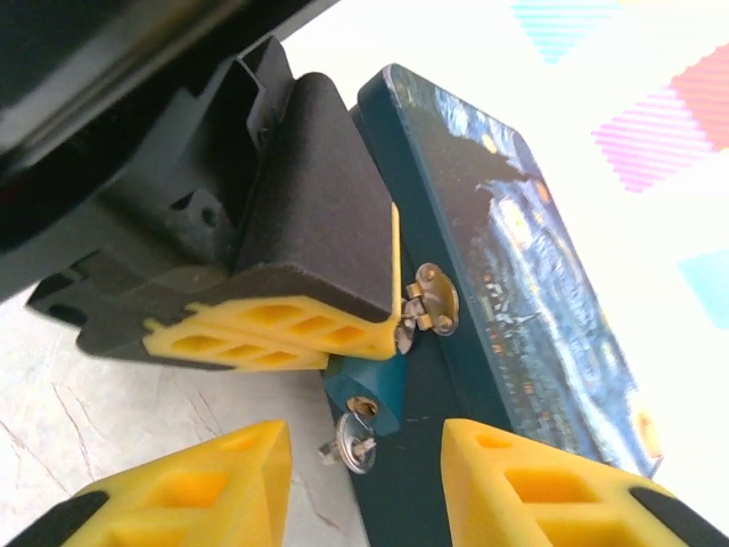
**Q: distance between the spot at <246, 331> and the spot at <332, 299>? I need it in centimeters. Just the number.**
2

**Now determine: the spot at <332, 299> or the spot at <693, 56>, which is farther from the camera?**
spot at <693, 56>

**Quick check: how far is the spot at <615, 299> from the spot at <693, 56>? I need it in centimeters. Just the number.**
25

**Which sits closer to the camera, the spot at <246, 331> or the spot at <543, 294>, in this frame?**
spot at <246, 331>

**At what distance from the camera does the spot at <615, 299> appear? I need it in centimeters. Just the number.**
38

**Tell me the distance from the viewpoint to the spot at <687, 458>. I need it in centimeters. Just the number.**
35

